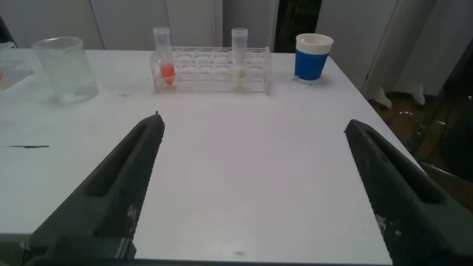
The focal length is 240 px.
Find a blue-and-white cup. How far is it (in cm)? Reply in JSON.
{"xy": [314, 43], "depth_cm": 52.8}
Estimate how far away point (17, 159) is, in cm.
34.3
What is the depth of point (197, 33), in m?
1.182
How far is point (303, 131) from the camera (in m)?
0.403
